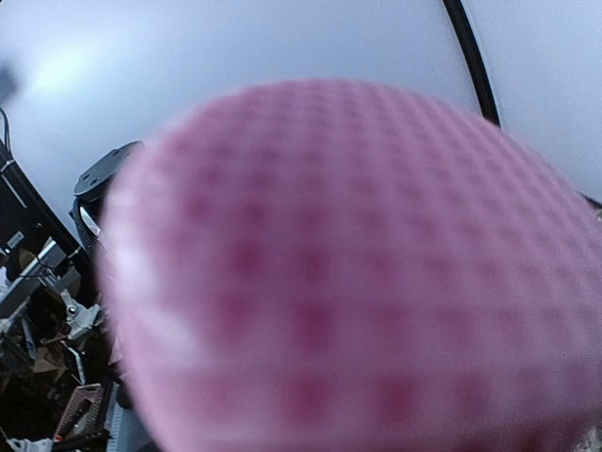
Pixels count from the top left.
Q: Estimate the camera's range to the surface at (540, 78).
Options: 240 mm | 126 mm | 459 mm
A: 459 mm
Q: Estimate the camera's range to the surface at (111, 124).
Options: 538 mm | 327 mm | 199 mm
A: 538 mm
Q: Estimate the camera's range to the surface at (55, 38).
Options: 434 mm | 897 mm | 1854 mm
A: 434 mm
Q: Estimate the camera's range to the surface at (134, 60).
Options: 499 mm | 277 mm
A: 499 mm
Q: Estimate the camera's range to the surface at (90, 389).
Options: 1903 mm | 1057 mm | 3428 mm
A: 1057 mm
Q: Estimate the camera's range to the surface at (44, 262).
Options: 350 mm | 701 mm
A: 701 mm
